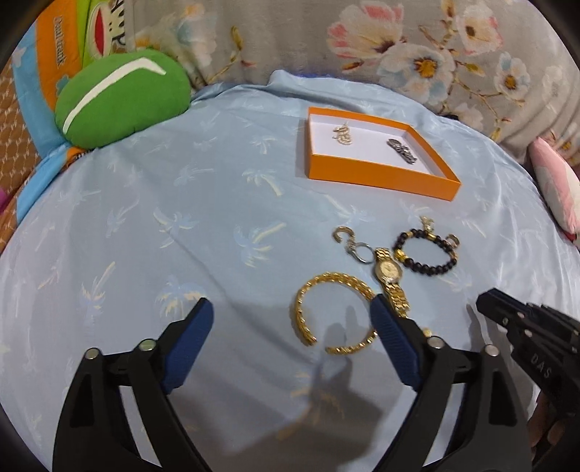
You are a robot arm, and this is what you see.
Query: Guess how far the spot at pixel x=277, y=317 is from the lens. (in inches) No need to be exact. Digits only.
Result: 5
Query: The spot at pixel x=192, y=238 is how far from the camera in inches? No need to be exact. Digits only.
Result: 7
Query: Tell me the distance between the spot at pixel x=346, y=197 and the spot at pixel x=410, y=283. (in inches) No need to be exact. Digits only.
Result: 4
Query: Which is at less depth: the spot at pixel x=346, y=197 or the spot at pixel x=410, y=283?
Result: spot at pixel x=410, y=283
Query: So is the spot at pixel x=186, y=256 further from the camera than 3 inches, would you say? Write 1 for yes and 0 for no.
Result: 1
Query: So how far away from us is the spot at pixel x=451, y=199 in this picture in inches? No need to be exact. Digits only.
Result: 10
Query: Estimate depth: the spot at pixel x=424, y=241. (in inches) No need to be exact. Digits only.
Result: 8
